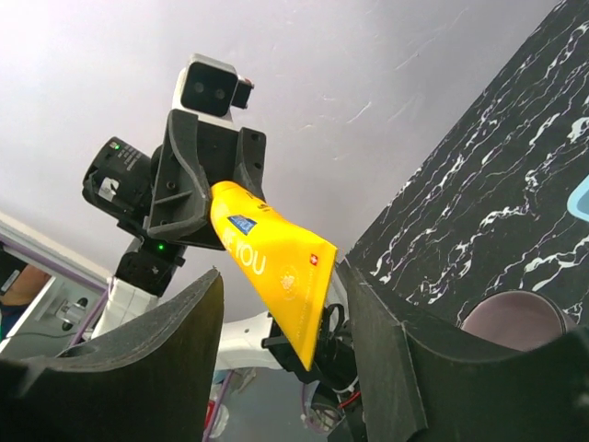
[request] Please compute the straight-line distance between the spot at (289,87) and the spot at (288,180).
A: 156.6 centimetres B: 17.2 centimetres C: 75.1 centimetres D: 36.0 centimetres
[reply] B
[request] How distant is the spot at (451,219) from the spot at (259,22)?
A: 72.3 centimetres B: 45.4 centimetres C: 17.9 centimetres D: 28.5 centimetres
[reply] B
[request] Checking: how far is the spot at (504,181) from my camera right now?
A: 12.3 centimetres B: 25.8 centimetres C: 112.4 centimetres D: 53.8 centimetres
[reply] D
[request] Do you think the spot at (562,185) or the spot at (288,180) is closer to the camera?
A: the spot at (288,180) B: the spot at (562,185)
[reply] B
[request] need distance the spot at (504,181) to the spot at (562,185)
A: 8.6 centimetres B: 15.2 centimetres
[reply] A
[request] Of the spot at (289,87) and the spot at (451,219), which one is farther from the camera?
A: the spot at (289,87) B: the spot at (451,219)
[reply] A
